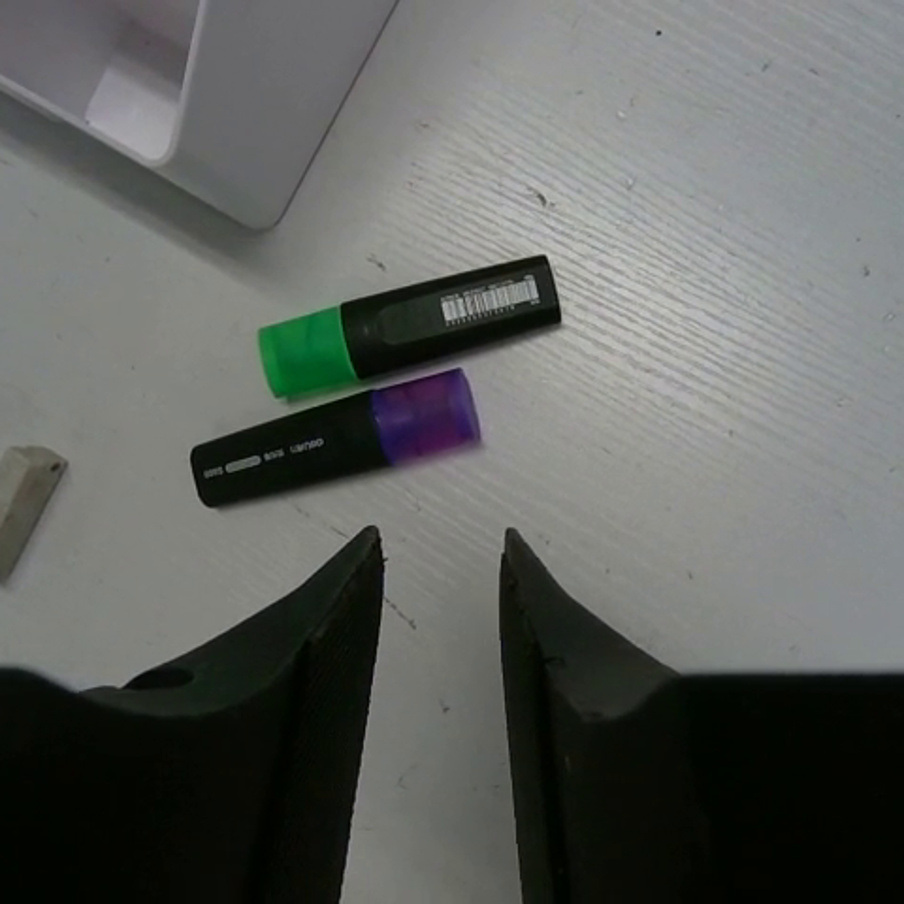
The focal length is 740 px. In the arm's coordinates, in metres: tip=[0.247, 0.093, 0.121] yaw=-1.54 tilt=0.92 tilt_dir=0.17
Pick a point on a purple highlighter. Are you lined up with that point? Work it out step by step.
Purple highlighter: at (381, 428)
Spot straight below the gripper: (506, 518)
Error right in the image ≈ -0.041 m
Error up in the image ≈ 0.030 m
Image right, in the arm's axes = (cos(yaw), sin(yaw)) = (cos(-1.54), sin(-1.54)) = (0.031, -1.000)
Image up, in the arm's axes = (-sin(yaw), cos(yaw)) = (1.000, 0.031)
Move = error right × image right + error up × image up = -0.041 × (0.031, -1.000) + 0.030 × (1.000, 0.031) = (0.029, 0.042) m
New position = tip + move = (0.247, 0.093) + (0.029, 0.042) = (0.276, 0.135) m
Length of the move = √(0.029² + 0.042²) = 0.051 m
Lined up (within 0.02 m)? 0.051 ≥ 0.02, so no
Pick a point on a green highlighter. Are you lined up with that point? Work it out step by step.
Green highlighter: at (360, 339)
Spot straight below the gripper: (506, 518)
Error right in the image ≈ -0.048 m
Error up in the image ≈ 0.061 m
Image right, in the arm's axes = (cos(yaw), sin(yaw)) = (cos(-1.54), sin(-1.54)) = (0.031, -1.000)
Image up, in the arm's axes = (-sin(yaw), cos(yaw)) = (1.000, 0.031)
Move = error right × image right + error up × image up = -0.048 × (0.031, -1.000) + 0.061 × (1.000, 0.031) = (0.060, 0.050) m
New position = tip + move = (0.247, 0.093) + (0.060, 0.050) = (0.307, 0.143) m
Length of the move = √(0.060² + 0.050²) = 0.078 m
Lined up (within 0.02 m)? 0.078 ≥ 0.02, so no
